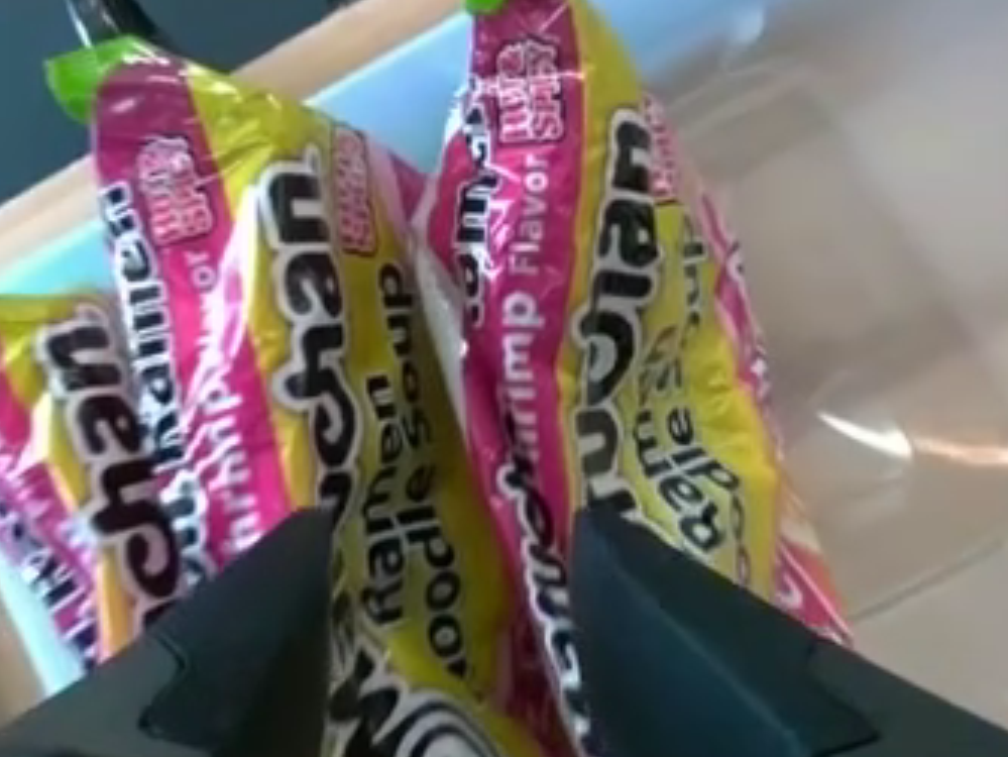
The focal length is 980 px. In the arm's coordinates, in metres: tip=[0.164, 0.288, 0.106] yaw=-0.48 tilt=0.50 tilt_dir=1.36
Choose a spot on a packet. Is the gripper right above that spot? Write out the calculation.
Packet: at (252, 192)
Where the gripper would land: (476, 551)
Offset right in the picture: about -0.026 m
Offset up in the picture: about 0.046 m
Picture right, in the arm's axes = (cos(yaw), sin(yaw)) = (cos(-0.48), sin(-0.48)) = (0.887, -0.462)
Picture up, in the arm's axes = (-sin(yaw), cos(yaw)) = (0.462, 0.887)
Move = offset right * picture right + offset up * picture up = -0.026 * (0.887, -0.462) + 0.046 * (0.462, 0.887) = (-0.002, 0.053) m
Goal = tip + move = (0.164, 0.288) + (-0.002, 0.053) = (0.162, 0.341) m
Length of the move = sqrt((-0.002)^2 + 0.053^2) = 0.053 m
Lined up (within 0.02 m)? 0.053 >= 0.02, so no
